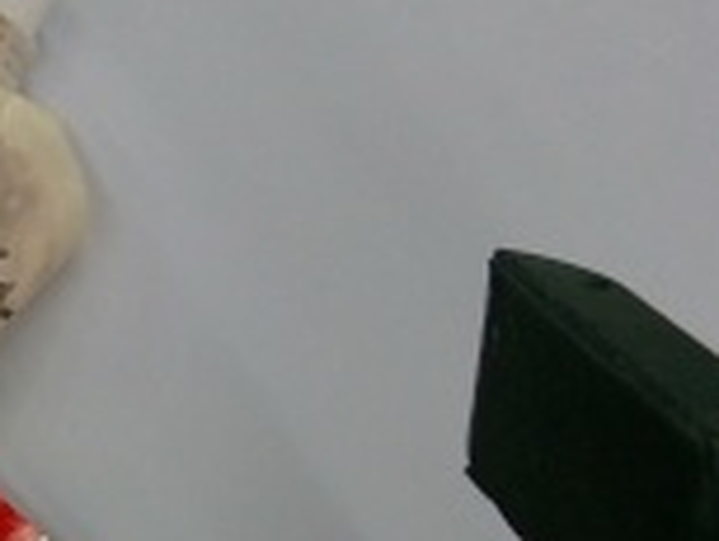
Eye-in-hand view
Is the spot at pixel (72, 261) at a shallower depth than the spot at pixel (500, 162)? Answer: Yes
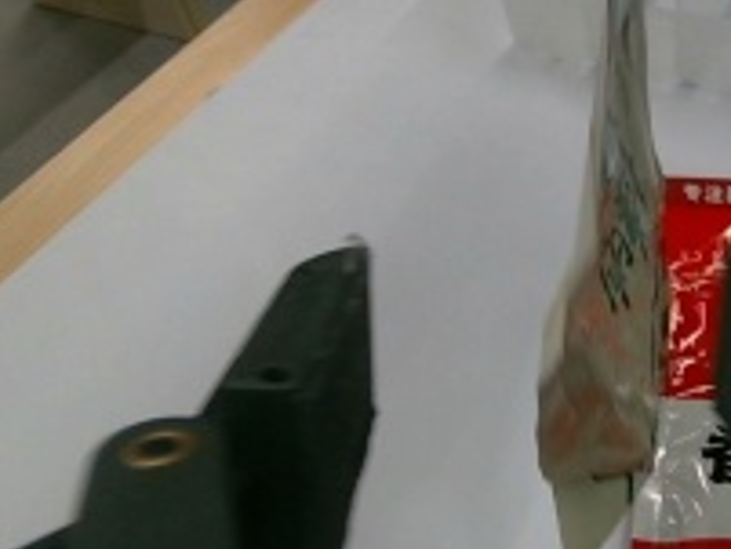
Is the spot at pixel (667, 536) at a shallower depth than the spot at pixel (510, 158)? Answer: Yes
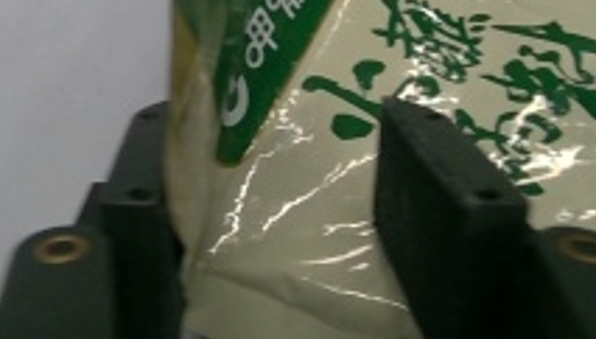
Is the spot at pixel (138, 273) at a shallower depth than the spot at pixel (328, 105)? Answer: Yes
